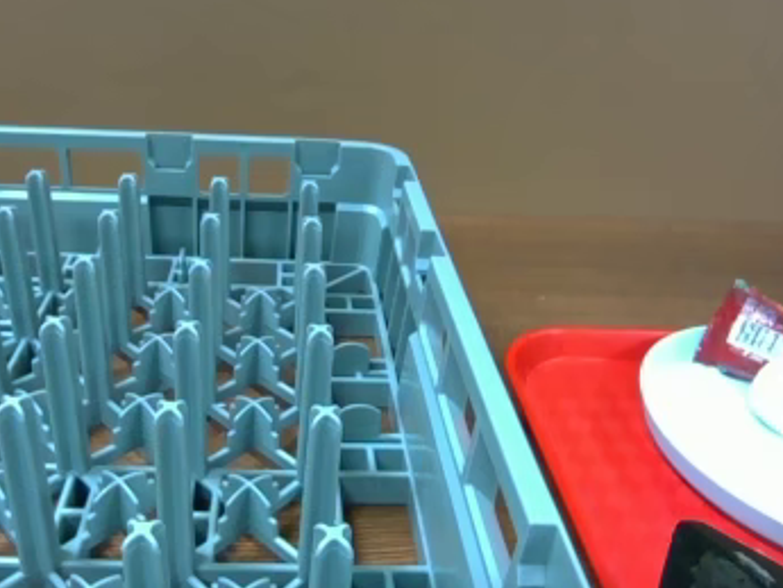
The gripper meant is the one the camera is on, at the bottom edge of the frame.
From the tips of the fingers, how far forward along the approach axis is the red tray at pixel x=622, y=491? No need to be exact. Write numbers in words. eight inches
What direction, left or right, puts the gripper in line with the red tray at pixel x=622, y=491? right
